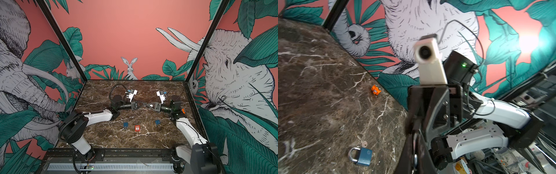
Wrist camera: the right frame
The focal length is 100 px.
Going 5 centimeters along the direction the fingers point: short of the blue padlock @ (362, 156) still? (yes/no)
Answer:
yes
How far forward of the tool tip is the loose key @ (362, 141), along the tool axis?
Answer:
about 0.134 meters
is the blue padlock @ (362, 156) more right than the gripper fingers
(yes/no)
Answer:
no
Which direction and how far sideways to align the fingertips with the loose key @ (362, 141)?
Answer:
0.157 meters to the left
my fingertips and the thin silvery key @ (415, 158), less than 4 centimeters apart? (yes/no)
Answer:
yes
